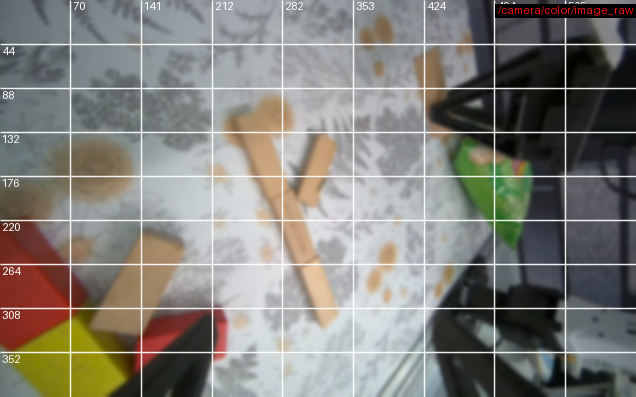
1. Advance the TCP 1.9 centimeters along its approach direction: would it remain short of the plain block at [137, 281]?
yes
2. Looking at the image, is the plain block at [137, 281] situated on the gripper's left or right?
left
